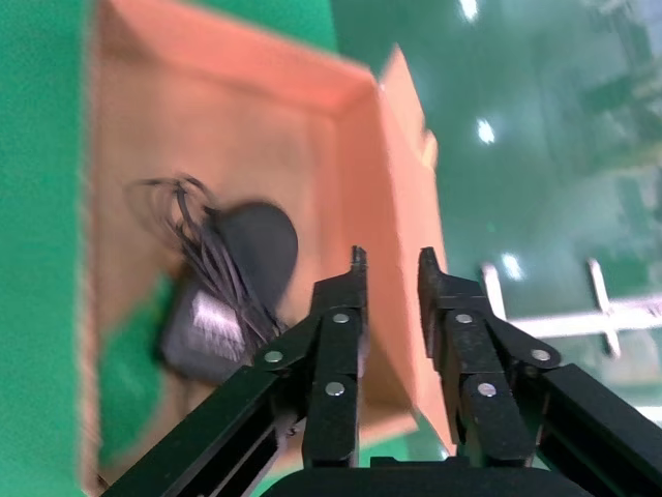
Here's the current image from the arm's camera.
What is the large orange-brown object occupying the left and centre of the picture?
It is an open box.
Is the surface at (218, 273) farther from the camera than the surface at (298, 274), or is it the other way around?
The surface at (298, 274).
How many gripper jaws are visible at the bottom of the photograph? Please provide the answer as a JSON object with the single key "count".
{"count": 2}
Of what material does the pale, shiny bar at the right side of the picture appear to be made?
Apparently metal
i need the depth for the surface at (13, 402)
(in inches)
8 inches.
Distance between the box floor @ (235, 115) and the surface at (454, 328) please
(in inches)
10 inches.
